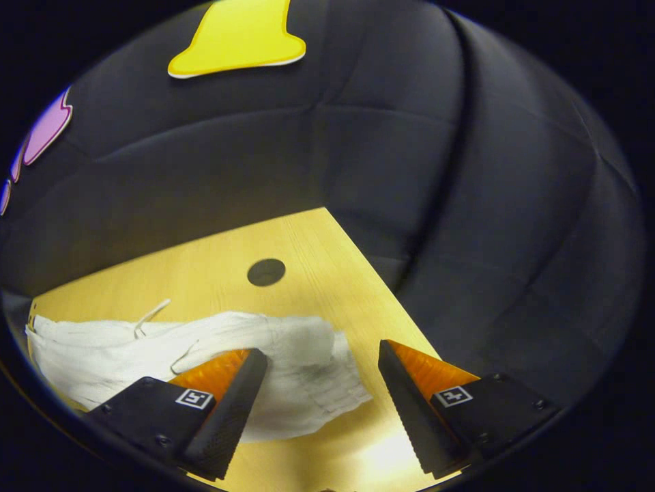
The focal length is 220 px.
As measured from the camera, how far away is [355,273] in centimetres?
27.8

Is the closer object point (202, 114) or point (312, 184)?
point (202, 114)

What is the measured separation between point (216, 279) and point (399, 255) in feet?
1.23

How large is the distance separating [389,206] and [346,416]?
0.40 metres

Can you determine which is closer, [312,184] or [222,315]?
[222,315]

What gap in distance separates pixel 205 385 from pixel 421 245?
0.46 m

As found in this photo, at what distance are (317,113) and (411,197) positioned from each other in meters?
0.27

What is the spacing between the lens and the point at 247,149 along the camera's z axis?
0.831 ft

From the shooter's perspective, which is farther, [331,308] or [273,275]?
[273,275]

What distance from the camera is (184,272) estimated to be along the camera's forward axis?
0.28 m

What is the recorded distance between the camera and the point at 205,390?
7.3 centimetres

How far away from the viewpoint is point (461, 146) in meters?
0.32

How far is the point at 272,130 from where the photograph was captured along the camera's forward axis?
242 mm

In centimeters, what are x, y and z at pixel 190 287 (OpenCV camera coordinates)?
(-19.0, 6.4, 25.5)

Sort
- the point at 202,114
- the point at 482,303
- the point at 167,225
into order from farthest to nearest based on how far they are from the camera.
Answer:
the point at 482,303 > the point at 167,225 > the point at 202,114

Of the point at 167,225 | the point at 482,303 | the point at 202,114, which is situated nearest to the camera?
the point at 202,114

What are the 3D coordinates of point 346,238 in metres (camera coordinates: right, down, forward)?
(0.029, -0.014, 0.338)

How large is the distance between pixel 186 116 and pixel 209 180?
11.6 cm

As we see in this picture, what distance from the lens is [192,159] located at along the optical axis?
22.9cm

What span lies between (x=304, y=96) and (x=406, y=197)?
29.2 centimetres

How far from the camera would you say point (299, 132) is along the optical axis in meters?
0.26

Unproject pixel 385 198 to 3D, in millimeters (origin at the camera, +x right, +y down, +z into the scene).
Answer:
(115, -107, 415)

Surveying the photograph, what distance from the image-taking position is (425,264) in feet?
1.46
